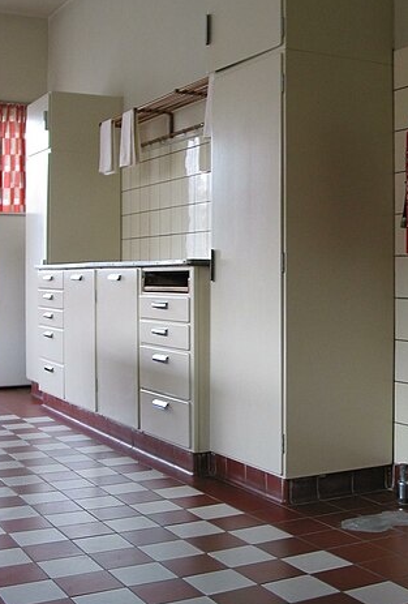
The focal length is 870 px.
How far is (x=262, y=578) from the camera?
2597 mm

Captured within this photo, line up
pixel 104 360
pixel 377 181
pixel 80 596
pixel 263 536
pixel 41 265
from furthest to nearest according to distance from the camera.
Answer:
pixel 41 265 → pixel 104 360 → pixel 377 181 → pixel 263 536 → pixel 80 596

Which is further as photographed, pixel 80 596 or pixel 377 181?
pixel 377 181

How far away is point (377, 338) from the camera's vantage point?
3.59m

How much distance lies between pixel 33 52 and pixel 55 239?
93.1 inches

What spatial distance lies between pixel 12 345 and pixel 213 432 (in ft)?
10.2

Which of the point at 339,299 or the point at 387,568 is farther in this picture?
the point at 339,299

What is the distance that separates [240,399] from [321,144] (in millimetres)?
1109

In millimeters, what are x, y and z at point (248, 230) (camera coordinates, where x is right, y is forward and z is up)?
(184, 3609, 298)

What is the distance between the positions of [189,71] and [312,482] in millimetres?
2723

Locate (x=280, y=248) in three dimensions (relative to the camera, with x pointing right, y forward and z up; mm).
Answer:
(302, 3419, 210)

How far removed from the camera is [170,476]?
3913 millimetres

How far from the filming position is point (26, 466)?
409 cm

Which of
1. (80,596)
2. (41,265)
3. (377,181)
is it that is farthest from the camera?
(41,265)

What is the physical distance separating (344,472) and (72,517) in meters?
1.11

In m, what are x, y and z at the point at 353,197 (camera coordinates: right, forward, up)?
(0.61, 3.53, 0.42)

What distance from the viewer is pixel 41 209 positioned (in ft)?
20.0

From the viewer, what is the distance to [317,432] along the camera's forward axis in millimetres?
3475

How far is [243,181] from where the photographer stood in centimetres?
364

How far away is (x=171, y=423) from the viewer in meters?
4.02

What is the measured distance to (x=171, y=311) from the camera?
13.2 feet

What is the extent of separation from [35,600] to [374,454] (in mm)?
1665

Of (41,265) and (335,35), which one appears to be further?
(41,265)
